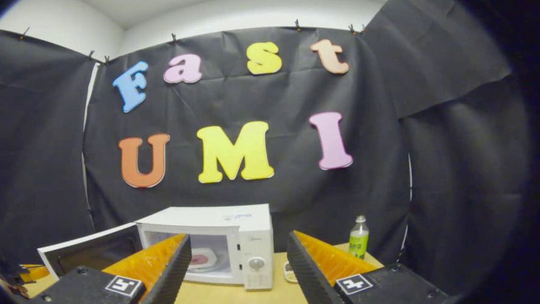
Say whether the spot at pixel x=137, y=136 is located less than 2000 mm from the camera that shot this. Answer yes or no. Yes.
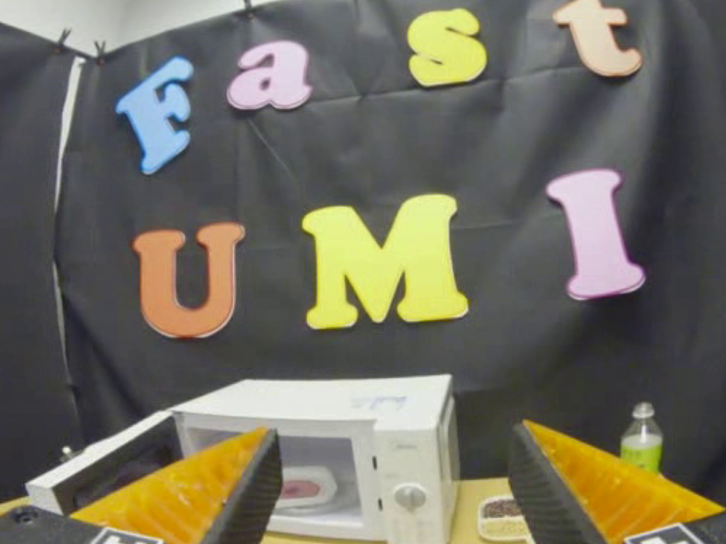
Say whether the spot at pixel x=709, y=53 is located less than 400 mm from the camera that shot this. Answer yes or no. No.
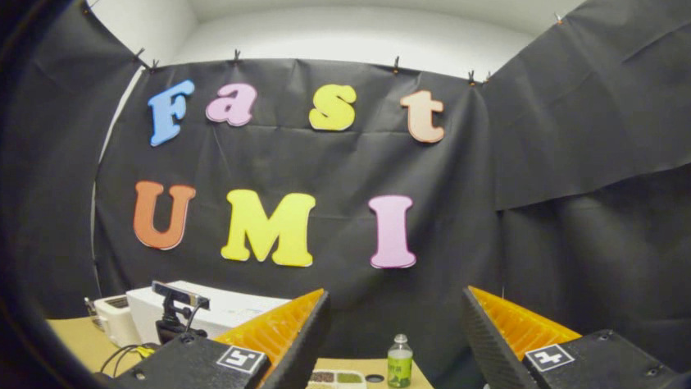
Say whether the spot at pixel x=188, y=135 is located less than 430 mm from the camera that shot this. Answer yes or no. No.
